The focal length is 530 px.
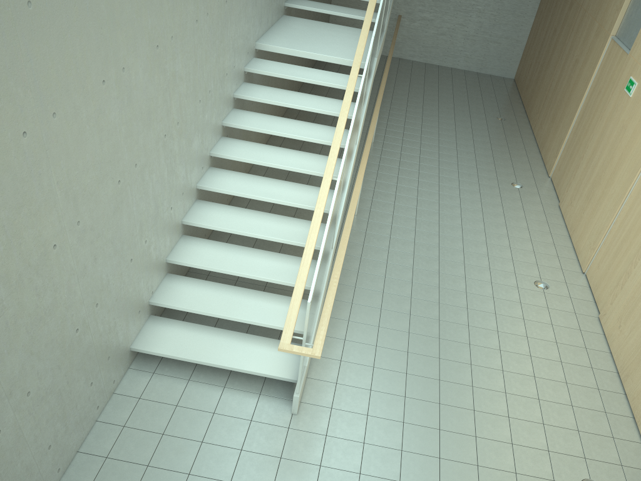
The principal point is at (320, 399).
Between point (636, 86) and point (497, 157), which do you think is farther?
point (497, 157)

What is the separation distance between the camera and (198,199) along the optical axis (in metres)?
5.76

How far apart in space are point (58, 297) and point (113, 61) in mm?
1598

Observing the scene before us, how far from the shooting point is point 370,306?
582cm

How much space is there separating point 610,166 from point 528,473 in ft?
15.1

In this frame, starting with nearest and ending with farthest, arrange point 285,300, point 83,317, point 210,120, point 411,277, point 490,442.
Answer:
point 83,317 < point 490,442 < point 285,300 < point 210,120 < point 411,277

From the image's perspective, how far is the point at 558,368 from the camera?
5.47 m

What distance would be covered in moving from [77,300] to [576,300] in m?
5.51

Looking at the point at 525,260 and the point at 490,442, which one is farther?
the point at 525,260

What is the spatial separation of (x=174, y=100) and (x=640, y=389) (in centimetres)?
500

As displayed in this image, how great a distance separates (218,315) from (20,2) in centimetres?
265

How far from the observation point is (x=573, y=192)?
773 centimetres

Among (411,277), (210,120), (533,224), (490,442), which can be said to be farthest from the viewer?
(533,224)

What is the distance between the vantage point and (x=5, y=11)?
247 centimetres

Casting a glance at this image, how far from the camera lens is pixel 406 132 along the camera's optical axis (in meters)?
9.64

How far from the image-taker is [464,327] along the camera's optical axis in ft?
18.9

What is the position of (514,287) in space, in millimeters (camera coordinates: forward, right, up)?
(6441, 2347, 1356)

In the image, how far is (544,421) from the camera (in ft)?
16.1

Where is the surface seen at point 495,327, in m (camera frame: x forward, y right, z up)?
(5.83, 1.92, 0.79)

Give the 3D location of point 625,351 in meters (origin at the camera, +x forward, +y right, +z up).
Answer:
(5.47, 3.13, 0.49)

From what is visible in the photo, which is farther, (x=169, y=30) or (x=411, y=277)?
(x=411, y=277)

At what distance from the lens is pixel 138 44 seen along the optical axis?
3768mm

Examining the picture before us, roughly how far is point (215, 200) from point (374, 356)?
2.88 m
